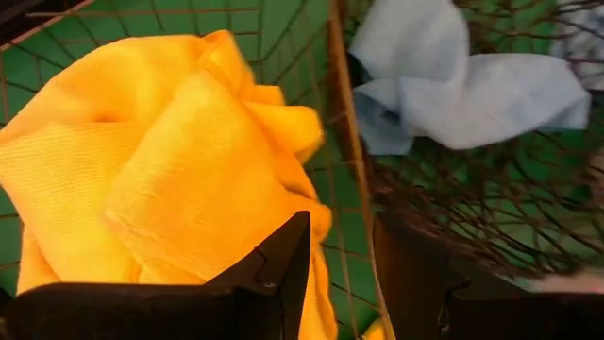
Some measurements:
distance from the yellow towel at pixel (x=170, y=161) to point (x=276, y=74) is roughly 17.9 centimetres
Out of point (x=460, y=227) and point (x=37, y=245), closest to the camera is point (x=37, y=245).
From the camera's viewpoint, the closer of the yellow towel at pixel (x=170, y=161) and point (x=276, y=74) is the yellow towel at pixel (x=170, y=161).
